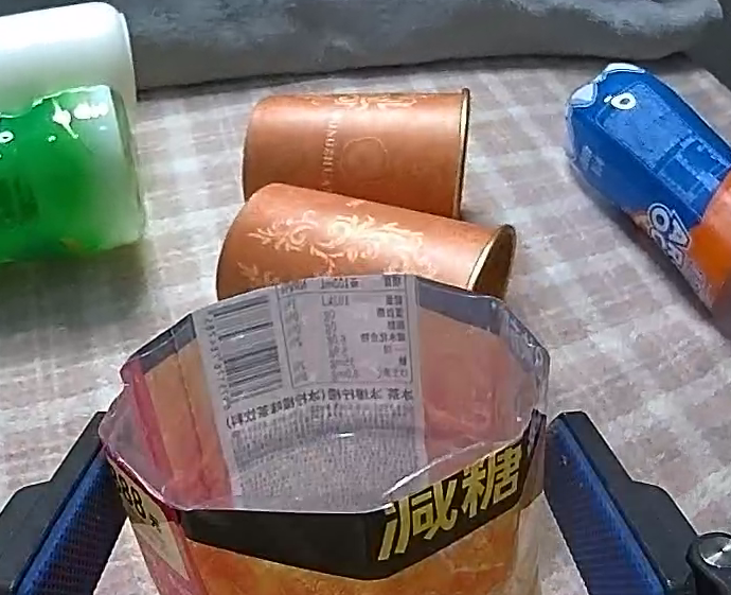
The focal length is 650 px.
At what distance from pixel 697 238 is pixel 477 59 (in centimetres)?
20.4

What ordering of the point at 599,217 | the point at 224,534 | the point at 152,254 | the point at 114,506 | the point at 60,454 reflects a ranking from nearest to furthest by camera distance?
the point at 224,534 < the point at 114,506 < the point at 60,454 < the point at 152,254 < the point at 599,217

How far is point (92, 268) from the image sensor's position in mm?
250

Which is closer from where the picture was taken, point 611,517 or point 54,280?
point 611,517

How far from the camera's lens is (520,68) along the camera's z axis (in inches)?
15.75

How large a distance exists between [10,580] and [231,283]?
14.7 centimetres

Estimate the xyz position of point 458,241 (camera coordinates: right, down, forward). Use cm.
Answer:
(2.7, -1.6, 18.8)

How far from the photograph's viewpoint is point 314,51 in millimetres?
348

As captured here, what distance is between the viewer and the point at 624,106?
0.927ft

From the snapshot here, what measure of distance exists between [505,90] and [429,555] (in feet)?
1.14

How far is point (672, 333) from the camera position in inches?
10.47

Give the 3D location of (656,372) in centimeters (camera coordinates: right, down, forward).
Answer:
(12.0, 3.2, 25.0)

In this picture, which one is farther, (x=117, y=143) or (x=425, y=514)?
(x=117, y=143)

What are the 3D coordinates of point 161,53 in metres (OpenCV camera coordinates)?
(-0.107, -0.128, 0.316)

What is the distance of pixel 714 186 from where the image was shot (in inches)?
9.88

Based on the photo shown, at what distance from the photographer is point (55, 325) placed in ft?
0.75

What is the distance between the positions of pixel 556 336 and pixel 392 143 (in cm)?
10.3

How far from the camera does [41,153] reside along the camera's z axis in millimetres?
205

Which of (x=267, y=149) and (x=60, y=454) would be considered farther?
(x=267, y=149)

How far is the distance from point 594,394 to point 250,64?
0.24 metres

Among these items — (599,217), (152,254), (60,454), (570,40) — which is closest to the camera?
(60,454)

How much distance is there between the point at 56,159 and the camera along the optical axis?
207 mm

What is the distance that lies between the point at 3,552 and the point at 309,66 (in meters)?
0.33
